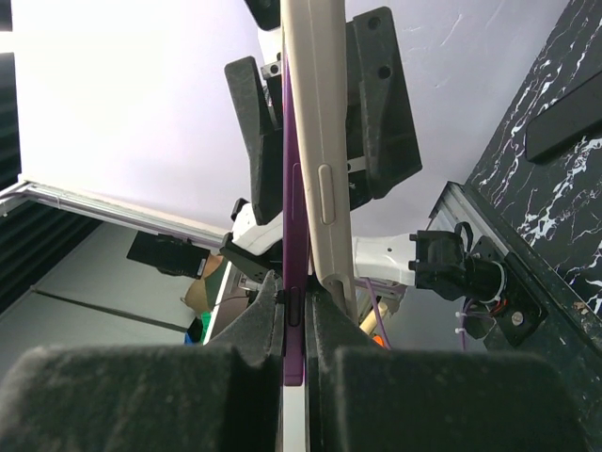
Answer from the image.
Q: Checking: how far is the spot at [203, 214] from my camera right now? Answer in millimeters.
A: 862 mm.
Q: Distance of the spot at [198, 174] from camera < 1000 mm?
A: Yes.
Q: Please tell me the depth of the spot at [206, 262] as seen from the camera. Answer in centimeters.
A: 104.4 cm.
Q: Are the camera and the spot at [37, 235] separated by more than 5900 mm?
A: No.
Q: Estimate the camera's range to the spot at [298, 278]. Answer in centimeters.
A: 11.6 cm.
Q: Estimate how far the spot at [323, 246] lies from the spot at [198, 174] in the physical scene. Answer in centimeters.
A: 75.5 cm.
